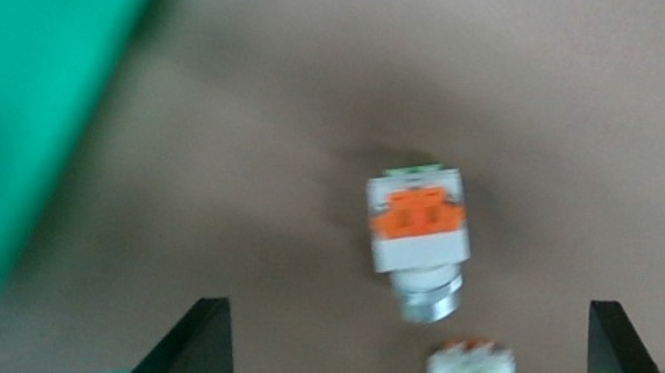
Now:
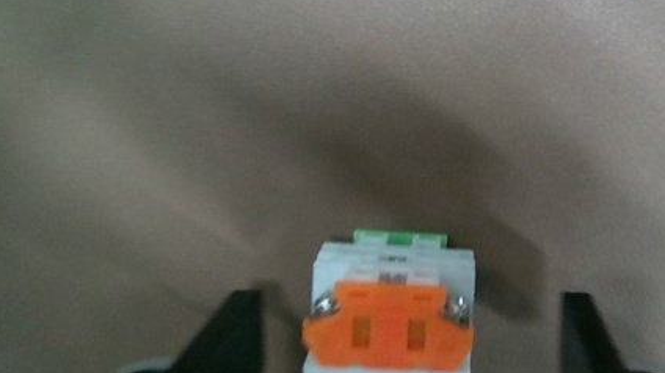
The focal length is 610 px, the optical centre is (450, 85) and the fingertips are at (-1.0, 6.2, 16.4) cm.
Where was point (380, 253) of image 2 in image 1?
[404, 178]
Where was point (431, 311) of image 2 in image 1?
[438, 201]
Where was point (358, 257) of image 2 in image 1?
[392, 182]
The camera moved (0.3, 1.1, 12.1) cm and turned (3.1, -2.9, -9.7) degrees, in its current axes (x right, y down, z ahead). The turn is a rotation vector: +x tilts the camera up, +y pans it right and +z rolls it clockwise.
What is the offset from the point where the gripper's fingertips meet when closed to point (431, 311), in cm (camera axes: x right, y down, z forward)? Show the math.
Same point in image 1: (438, 201)
Lens distortion: small
With the camera's turn undone = (438, 201) rotated by (-3.1, 2.9, 9.7) degrees = (446, 234)
Disparity in y = 234 - 311 = -77 px
Pixels from centre = 234 - 85 = 149 px
Depth = (focal length * move down - pixels from centre * move ahead) / disparity = (610 * 1.1 - 149 * 12.1) / (-77) = (671 - 1802.9) / (-77) = -1131.9 / (-77) = 14.7 cm
Right of the camera = (x - centre x) * depth / focal length = (431 - 450) * 14.7 / 610 = -0.5 cm
Down from the camera = (y - centre y) * depth / focal length = (311 - 85) * 14.7 / 610 = 5.4 cm
Offset = (right, down, depth) - fingertips = (-0.5, 5.4, 14.7) - (-1.0, 6.2, 16.4) = (0.5, -0.8, -1.7) cm
If I closed now, would that point be between the fingertips? yes
